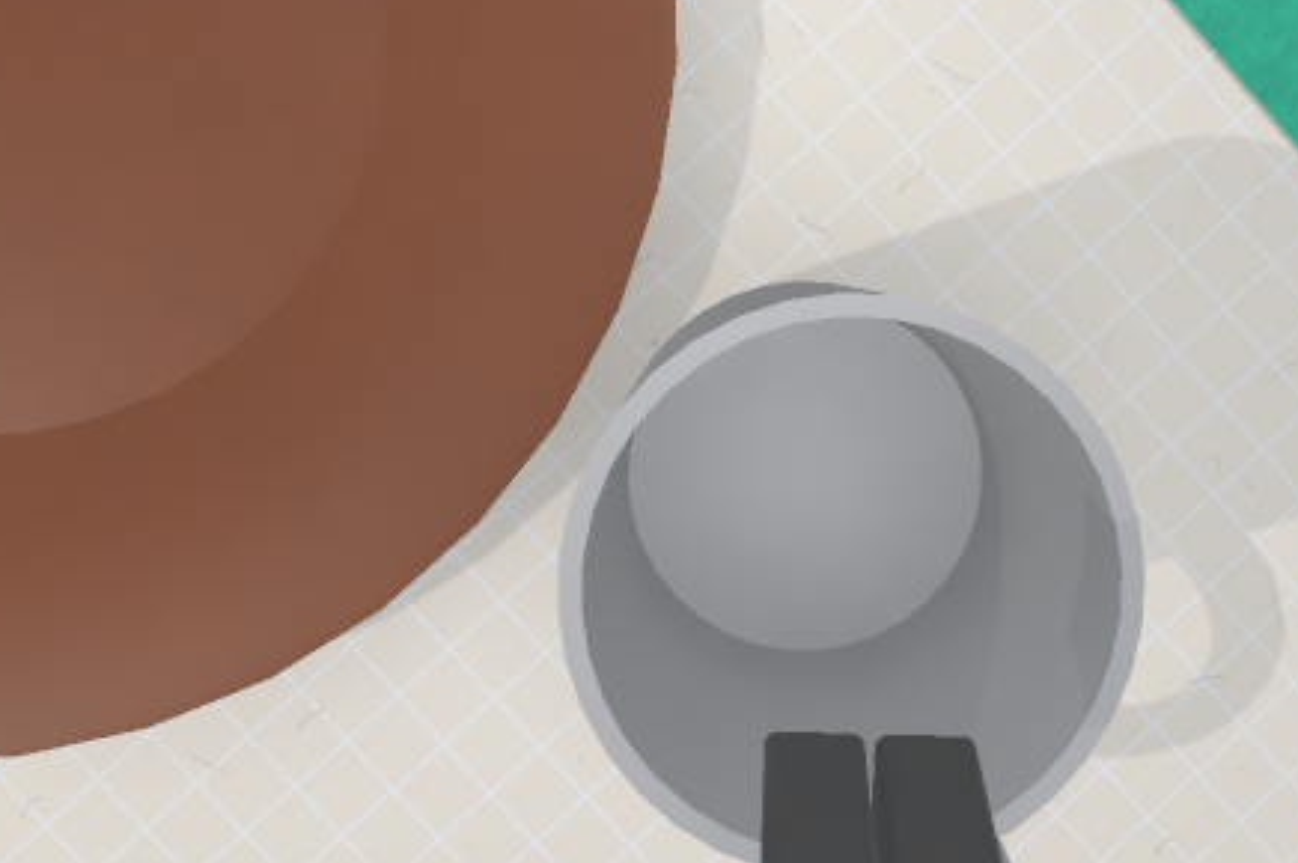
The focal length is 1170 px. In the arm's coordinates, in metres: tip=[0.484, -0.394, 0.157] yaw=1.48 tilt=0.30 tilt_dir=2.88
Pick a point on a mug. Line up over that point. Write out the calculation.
Mug: pixel (846, 557)
Going straight down, the gripper lands at: (793, 549)
Error right in the image ≈ 0.010 m
Error up in the image ≈ -0.001 m
Image right, in the arm's axes = (cos(yaw), sin(yaw)) = (cos(1.48), sin(1.48)) = (0.091, 0.996)
Image up, in the arm's axes = (-sin(yaw), cos(yaw)) = (-0.996, 0.091)
Move = error right × image right + error up × image up = 0.010 × (0.091, 0.996) + (-0.001) × (-0.996, 0.091) = (0.002, 0.010) m
Target = tip + move = (0.484, -0.394) + (0.002, 0.010) = (0.486, -0.384) m
Length of the move = √(0.002² + 0.010²) = 0.010 m
Lined up already (within 0.02 m)? 0.010 < 0.02, so yes
